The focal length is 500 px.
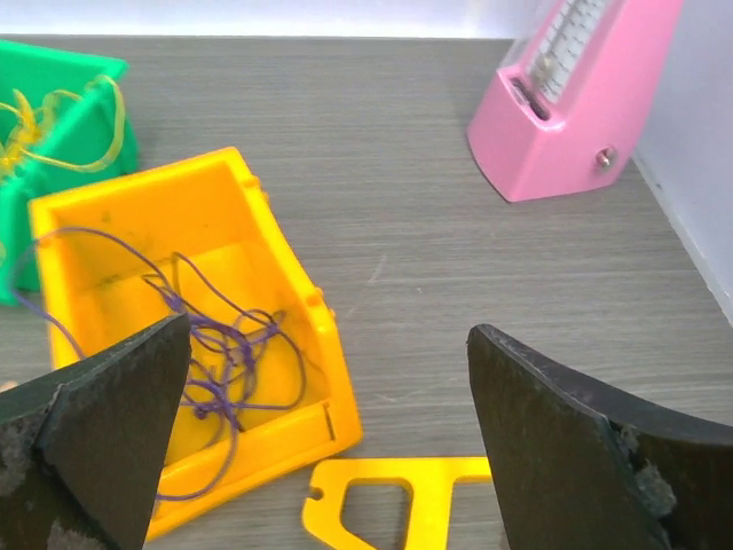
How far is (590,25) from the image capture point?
0.322 meters

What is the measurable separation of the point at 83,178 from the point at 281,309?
165mm

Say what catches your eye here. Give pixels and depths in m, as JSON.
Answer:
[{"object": "orange bin", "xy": [134, 241], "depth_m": 0.299}]

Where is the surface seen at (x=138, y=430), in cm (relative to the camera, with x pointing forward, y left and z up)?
(10.9, 5.2, -3.5)

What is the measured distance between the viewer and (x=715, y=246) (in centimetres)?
42.2

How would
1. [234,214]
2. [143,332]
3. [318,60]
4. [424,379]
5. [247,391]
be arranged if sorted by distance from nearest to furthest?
1. [143,332]
2. [247,391]
3. [424,379]
4. [234,214]
5. [318,60]

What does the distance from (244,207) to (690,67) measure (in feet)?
1.359

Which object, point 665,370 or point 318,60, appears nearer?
point 665,370

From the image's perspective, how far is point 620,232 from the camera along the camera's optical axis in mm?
393

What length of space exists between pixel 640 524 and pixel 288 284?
0.648ft

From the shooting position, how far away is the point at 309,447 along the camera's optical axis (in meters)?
0.239

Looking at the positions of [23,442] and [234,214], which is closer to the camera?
[23,442]

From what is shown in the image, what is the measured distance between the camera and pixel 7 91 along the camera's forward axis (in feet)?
1.180

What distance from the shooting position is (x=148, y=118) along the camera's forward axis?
0.428 metres

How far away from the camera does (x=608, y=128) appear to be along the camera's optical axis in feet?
1.217

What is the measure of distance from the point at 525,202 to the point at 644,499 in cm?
35.9

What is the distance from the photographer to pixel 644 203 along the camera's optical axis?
41.5cm

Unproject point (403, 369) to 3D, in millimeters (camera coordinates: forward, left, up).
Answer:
(306, -22, -58)
